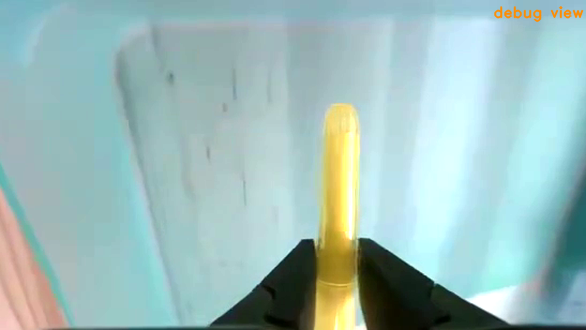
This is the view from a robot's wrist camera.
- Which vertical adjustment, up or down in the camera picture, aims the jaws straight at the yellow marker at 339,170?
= up
